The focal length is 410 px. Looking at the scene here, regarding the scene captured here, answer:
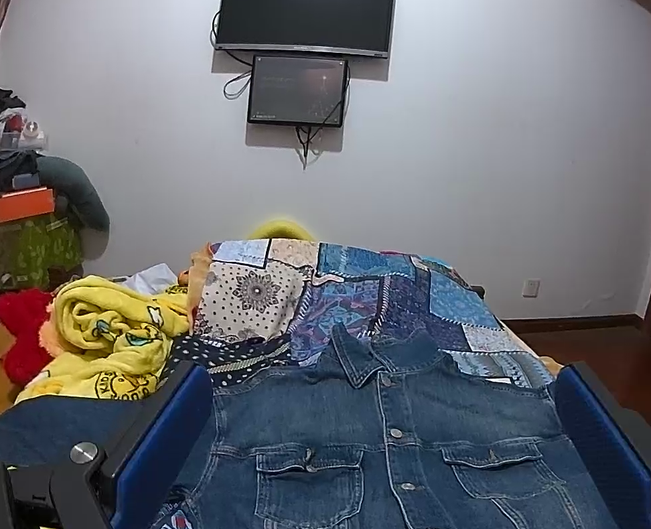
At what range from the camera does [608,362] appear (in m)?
1.680

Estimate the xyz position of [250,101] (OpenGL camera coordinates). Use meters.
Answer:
(-0.320, 0.658, -1.578)

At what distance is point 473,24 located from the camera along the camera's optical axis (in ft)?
5.044

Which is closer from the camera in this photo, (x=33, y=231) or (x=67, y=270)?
(x=33, y=231)

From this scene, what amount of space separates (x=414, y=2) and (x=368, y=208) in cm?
96.0

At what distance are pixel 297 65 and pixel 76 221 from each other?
1.247 meters

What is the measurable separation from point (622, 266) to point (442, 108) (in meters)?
1.436

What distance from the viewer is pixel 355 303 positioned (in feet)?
2.977

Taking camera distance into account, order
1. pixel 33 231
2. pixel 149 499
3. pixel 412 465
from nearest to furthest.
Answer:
1. pixel 149 499
2. pixel 412 465
3. pixel 33 231

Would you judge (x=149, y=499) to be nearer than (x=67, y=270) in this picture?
Yes

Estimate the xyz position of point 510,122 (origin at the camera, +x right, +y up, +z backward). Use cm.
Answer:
(84.1, 65.7, -168.4)

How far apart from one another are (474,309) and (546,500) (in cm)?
73.3

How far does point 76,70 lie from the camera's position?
153.8 centimetres

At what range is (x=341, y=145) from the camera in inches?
67.37

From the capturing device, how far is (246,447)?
48.6 centimetres

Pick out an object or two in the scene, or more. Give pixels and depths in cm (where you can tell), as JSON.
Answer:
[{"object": "patchwork quilt", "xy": [383, 300], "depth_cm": 89.0}, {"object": "yellow blanket", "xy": [115, 340], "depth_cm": 66.7}, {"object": "blue denim jacket", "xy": [383, 487], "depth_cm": 39.8}, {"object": "red plush", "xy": [25, 333]}]

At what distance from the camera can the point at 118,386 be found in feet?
1.920

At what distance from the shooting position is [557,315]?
6.645 ft
